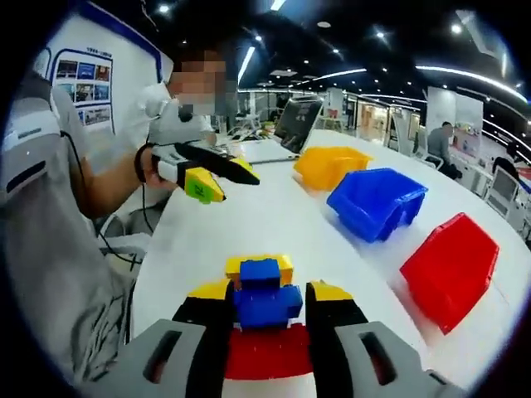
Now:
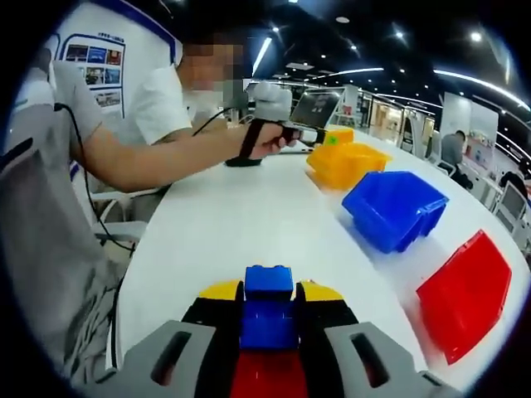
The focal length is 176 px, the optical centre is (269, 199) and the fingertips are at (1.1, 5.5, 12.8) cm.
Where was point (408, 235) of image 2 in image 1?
[387, 223]
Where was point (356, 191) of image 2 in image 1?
[338, 190]
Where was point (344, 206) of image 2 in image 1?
[329, 204]
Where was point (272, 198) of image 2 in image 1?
[263, 203]
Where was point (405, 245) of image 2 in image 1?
[388, 233]
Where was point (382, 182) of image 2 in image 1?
[362, 179]
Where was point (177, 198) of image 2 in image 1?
[177, 209]
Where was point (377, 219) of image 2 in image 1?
[359, 213]
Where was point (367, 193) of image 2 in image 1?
[348, 191]
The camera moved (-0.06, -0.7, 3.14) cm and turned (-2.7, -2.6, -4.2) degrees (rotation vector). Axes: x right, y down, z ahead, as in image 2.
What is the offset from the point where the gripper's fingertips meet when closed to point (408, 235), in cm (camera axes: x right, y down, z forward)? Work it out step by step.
Match in image 1: (387, 223)
Lens distortion: too large to triangulate
Estimated depth ≈ 17.2 cm
Right of the camera ≈ 18.2 cm
Down from the camera ≈ 4.6 cm
Offset = (right, down, depth) - fingertips = (18.2, 4.6, 17.2) - (1.1, 5.5, 12.8) = (17.1, -0.9, 4.4) cm
Between the fingers? no
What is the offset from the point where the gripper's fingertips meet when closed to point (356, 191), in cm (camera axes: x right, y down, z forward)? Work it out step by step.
Match in image 1: (338, 190)
Lens distortion: small
Corrected for the turn = (338, 190) rotated by (2.7, 2.6, 4.2) degrees = (348, 187)
Parallax in x = 348 - 356 = -8 px, too small to triangulate
Estimated depth ≈ 24.5 cm
Right of the camera ≈ 13.3 cm
Down from the camera ≈ -1.4 cm
Offset = (right, down, depth) - fingertips = (13.3, -1.4, 24.5) - (1.1, 5.5, 12.8) = (12.2, -6.9, 11.7) cm
Between the fingers? no
